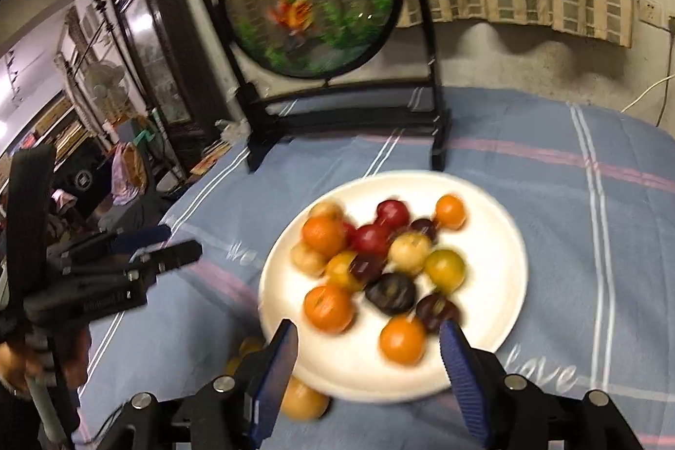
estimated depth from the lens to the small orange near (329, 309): 24.6 cm
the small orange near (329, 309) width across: 4.5 cm
